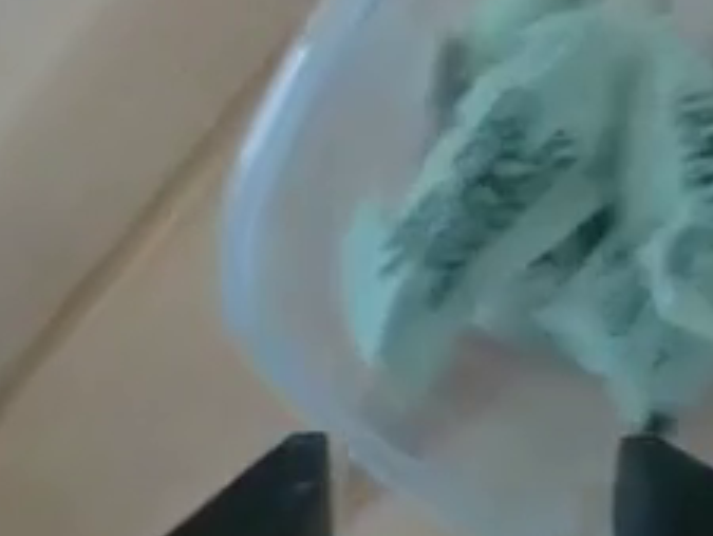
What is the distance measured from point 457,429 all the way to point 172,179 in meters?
0.072

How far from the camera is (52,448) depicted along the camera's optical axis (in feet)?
0.707

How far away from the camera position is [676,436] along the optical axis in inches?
7.35

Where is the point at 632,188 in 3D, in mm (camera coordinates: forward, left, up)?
(146, -39, 11)

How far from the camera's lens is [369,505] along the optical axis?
8.01 inches

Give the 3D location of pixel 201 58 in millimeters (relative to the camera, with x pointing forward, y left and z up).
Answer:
(191, 28, 38)

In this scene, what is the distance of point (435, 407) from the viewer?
195 millimetres

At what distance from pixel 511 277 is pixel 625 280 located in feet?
0.053

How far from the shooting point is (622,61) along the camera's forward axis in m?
0.147

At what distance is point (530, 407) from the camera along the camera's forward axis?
0.191 m

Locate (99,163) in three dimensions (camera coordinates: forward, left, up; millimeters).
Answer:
(200, 49, 20)

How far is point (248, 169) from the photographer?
191 millimetres

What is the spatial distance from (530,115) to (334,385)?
7.4cm

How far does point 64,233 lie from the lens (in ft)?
0.671

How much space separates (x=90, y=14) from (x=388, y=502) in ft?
0.359

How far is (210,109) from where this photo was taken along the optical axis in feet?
0.632
